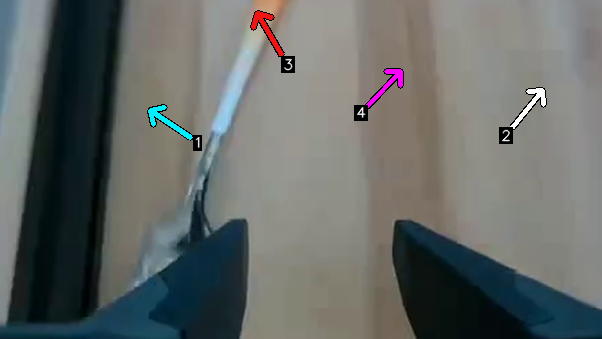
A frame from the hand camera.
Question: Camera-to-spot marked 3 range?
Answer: About 183 millimeters.

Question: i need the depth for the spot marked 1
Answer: Roughly 171 millimeters from the viewpoint.

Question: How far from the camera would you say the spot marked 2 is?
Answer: Approximately 183 millimeters.

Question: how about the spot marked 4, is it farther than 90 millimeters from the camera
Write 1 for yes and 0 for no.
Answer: 1

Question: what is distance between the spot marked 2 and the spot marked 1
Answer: It's about 161 millimeters.

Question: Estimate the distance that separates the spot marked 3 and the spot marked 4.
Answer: Around 65 millimeters.

